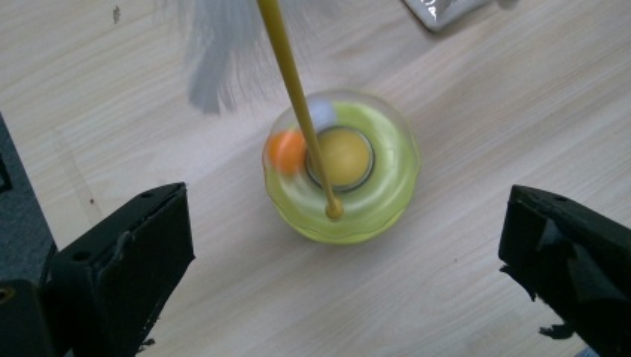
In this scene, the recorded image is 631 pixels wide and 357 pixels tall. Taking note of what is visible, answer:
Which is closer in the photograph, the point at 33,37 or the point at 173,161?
the point at 173,161

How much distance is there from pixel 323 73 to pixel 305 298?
16.4 cm

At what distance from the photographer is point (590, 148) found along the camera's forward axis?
0.755 feet

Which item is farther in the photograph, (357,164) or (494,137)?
(494,137)

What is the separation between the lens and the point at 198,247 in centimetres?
22.4

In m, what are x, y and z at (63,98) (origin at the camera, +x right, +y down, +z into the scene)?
(-0.196, -0.062, 0.249)

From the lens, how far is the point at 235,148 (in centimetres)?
23.7

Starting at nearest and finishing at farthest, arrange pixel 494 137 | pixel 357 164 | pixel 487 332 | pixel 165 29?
pixel 357 164
pixel 487 332
pixel 494 137
pixel 165 29

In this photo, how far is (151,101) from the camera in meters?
0.246

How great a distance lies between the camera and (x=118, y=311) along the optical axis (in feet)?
0.204

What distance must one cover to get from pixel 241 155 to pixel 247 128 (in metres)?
0.021

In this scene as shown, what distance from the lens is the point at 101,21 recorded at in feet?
0.857

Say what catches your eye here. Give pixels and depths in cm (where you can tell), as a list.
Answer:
- thin yellow wand [296, 95]
- round yellow-green toy [343, 173]: 17.0 cm
- white feather [219, 51]: 25.3 cm

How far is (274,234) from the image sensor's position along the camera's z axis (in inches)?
8.86

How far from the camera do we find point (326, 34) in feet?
0.829

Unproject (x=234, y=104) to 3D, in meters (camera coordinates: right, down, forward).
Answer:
(-0.061, -0.056, 0.244)

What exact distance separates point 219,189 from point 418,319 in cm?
16.2

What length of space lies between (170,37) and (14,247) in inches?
38.42
